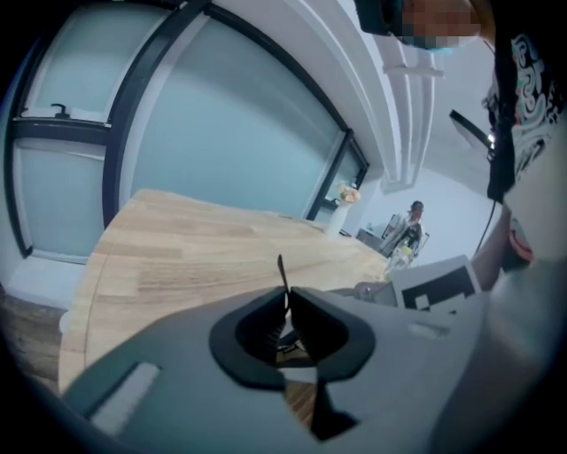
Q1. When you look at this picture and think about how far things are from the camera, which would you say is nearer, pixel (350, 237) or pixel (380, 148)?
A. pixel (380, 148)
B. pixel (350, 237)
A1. B

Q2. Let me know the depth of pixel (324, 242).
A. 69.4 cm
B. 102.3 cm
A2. A

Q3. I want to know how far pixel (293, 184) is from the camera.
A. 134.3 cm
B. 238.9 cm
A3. A

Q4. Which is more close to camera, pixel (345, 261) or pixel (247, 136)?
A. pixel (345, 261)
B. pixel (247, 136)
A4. A

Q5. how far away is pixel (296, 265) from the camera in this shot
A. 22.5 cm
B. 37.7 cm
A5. B

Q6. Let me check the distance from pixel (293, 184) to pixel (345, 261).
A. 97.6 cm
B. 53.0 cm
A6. A

